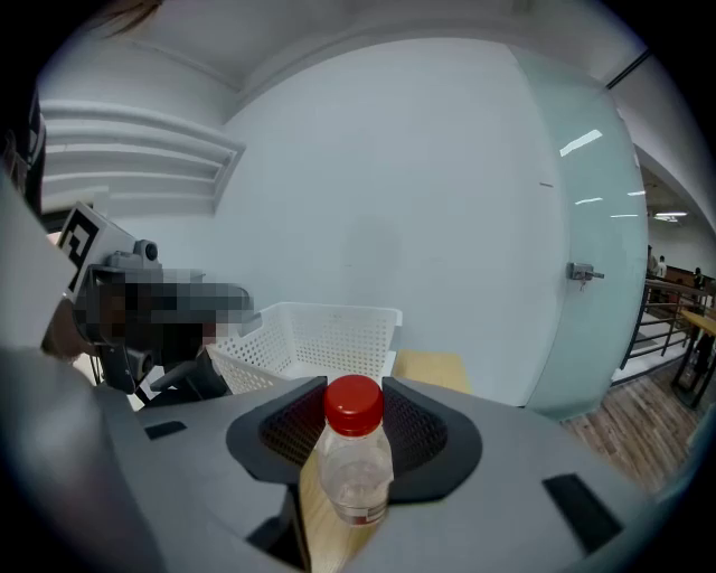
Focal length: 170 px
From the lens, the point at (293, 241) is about 983 mm away.
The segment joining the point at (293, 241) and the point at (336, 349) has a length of 773 mm.
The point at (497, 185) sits 568 mm from the camera.
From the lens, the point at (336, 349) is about 464 mm away.
